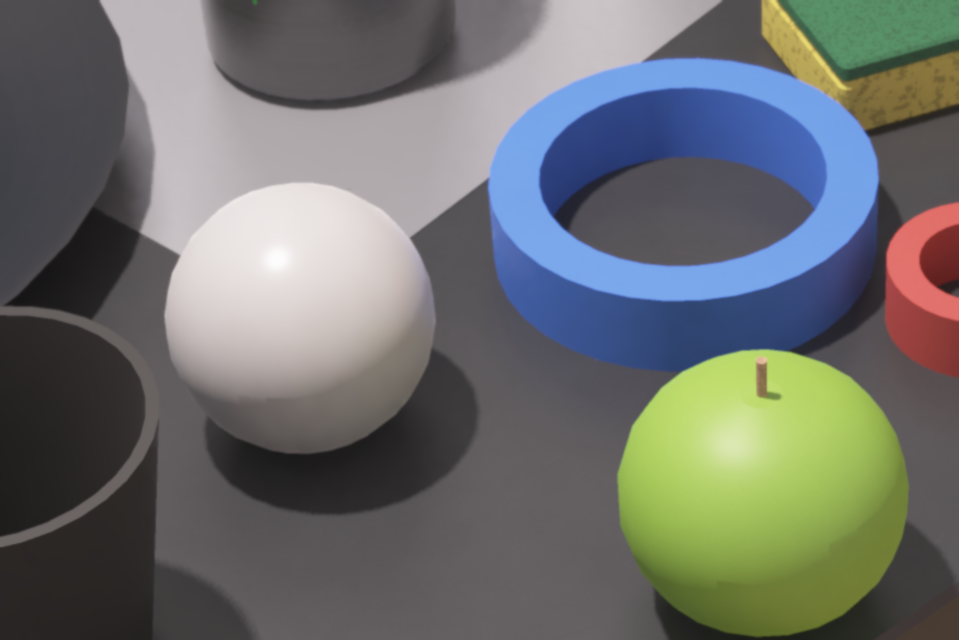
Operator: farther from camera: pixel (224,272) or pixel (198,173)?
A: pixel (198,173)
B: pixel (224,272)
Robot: A
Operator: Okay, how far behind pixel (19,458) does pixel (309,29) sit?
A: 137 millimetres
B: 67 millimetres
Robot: A
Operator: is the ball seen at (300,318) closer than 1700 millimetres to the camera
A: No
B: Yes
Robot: B
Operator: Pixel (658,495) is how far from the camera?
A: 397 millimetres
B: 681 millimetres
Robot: B
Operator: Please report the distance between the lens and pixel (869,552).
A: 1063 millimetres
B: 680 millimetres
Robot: B
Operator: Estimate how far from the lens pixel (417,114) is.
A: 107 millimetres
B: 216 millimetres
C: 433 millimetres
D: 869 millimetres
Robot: D
